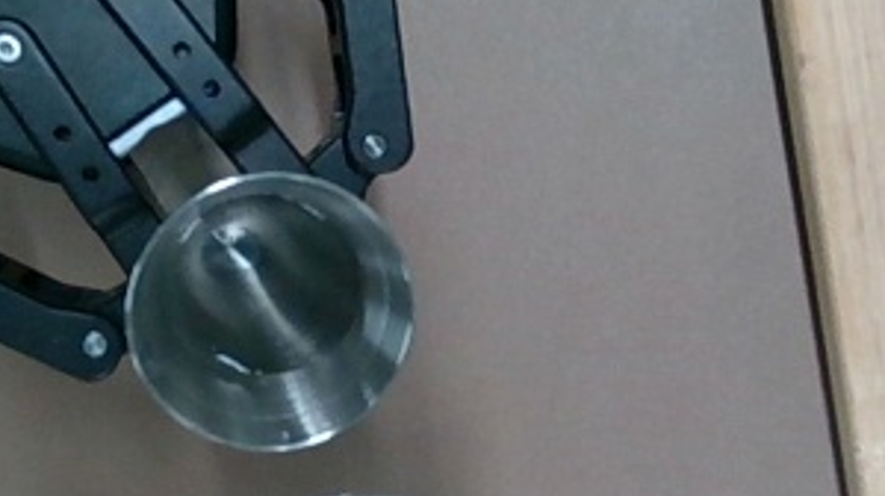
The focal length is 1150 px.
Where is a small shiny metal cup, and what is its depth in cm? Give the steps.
Position in the image: (272, 290)
Opposite edges: (125, 312), (411, 312)
Span in pixels = 411 - 125 = 286 px
Real span ~ 4.3 cm
Distance from the camera = focal length * real span / span in pixels = 1150 * 4.3 / 286 = 17.3 cm
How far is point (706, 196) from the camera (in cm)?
31.8
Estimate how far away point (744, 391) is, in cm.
33.1
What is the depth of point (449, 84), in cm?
31.2
